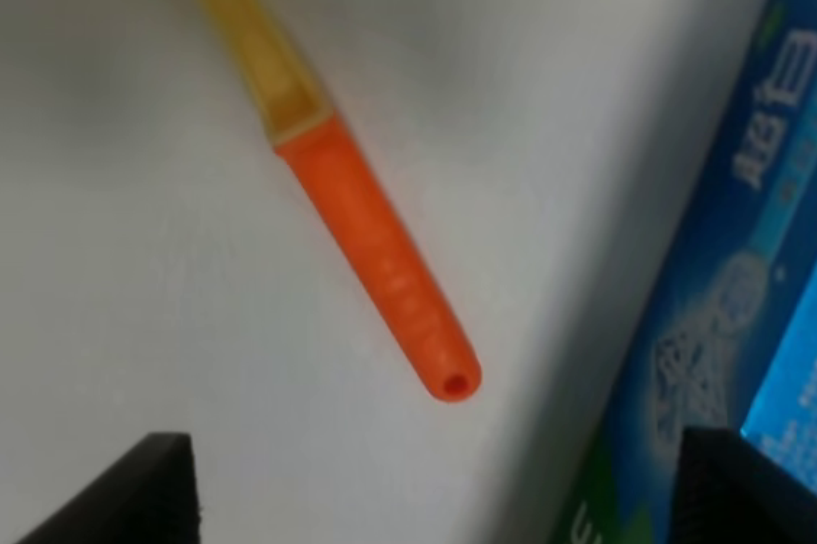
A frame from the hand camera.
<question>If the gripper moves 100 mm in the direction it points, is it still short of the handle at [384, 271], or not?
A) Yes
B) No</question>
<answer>B) No</answer>
